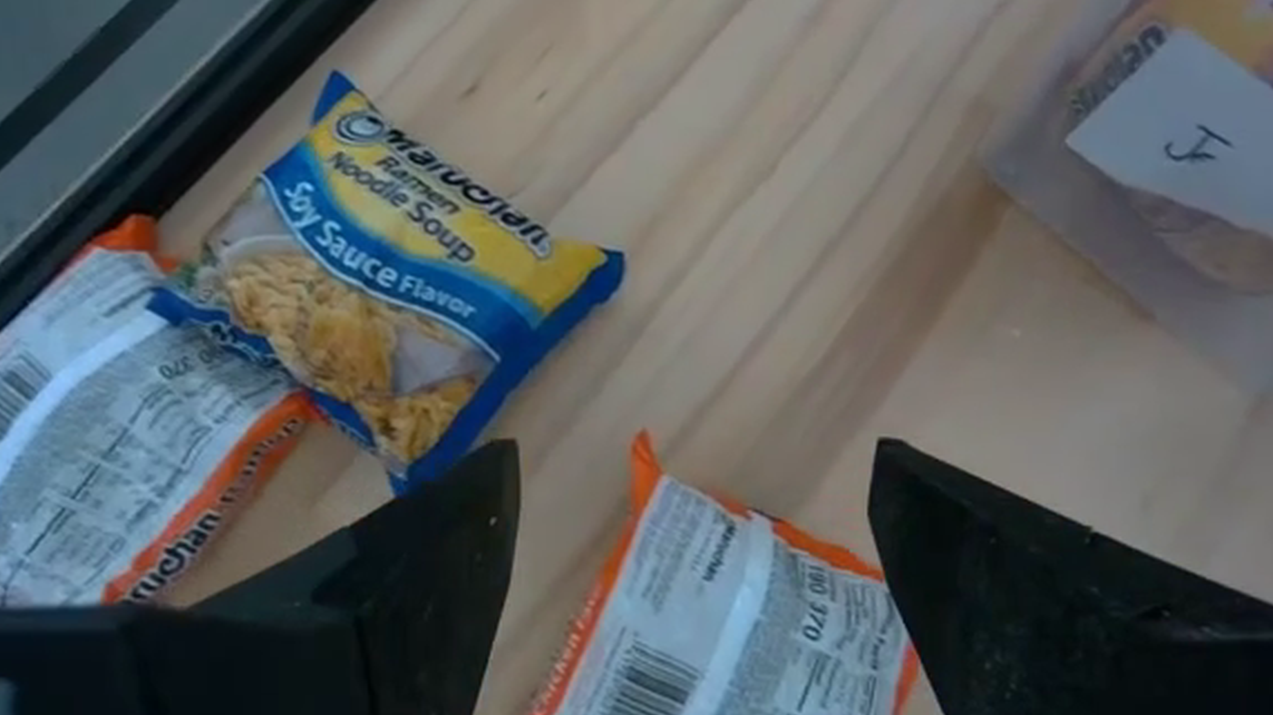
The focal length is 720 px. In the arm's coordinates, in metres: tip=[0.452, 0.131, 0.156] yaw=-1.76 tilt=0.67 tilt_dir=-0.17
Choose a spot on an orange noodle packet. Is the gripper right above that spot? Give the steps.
Orange noodle packet: pixel (723, 629)
Spot straight below the gripper: (677, 539)
Error right in the image ≈ 0.013 m
Error up in the image ≈ -0.027 m
Image right, in the arm's axes = (cos(yaw), sin(yaw)) = (cos(-1.76), sin(-1.76)) = (-0.188, -0.982)
Image up, in the arm's axes = (-sin(yaw), cos(yaw)) = (0.982, -0.188)
Move = error right · image right + error up · image up = 0.013 · (-0.188, -0.982) + (-0.027) · (0.982, -0.188) = (-0.029, -0.008) m
New position = tip + move = (0.452, 0.131) + (-0.029, -0.008) = (0.423, 0.123) m
Length of the move = √((-0.029)² + (-0.008)²) = 0.030 m
Lined up (within 0.02 m)? 0.030 ≥ 0.02, so no
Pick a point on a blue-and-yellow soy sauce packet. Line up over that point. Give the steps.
Blue-and-yellow soy sauce packet: pixel (382, 315)
Spot straight below the gripper: (677, 539)
Error right in the image ≈ -0.097 m
Error up in the image ≈ 0.069 m
Image right, in the arm's axes = (cos(yaw), sin(yaw)) = (cos(-1.76), sin(-1.76)) = (-0.188, -0.982)
Image up, in the arm's axes = (-sin(yaw), cos(yaw)) = (0.982, -0.188)
Move = error right · image right + error up · image up = -0.097 · (-0.188, -0.982) + 0.069 · (0.982, -0.188) = (0.086, 0.082) m
New position = tip + move = (0.452, 0.131) + (0.086, 0.082) = (0.538, 0.213) m
Length of the move = √(0.086² + 0.082²) = 0.119 m
Lined up before the move (within 0.02 m)? 0.119 ≥ 0.02, so no
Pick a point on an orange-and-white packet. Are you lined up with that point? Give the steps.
Orange-and-white packet: pixel (79, 437)
Spot straight below the gripper: (677, 539)
Error right in the image ≈ -0.201 m
Error up in the image ≈ 0.032 m
Image right, in the arm's axes = (cos(yaw), sin(yaw)) = (cos(-1.76), sin(-1.76)) = (-0.188, -0.982)
Image up, in the arm's axes = (-sin(yaw), cos(yaw)) = (0.982, -0.188)
Move = error right · image right + error up · image up = -0.201 · (-0.188, -0.982) + 0.032 · (0.982, -0.188) = (0.069, 0.191) m
New position = tip + move = (0.452, 0.131) + (0.069, 0.191) = (0.521, 0.322) m
Length of the move = √(0.069² + 0.191²) = 0.203 m
Lined up (within 0.02 m)? 0.203 ≥ 0.02, so no
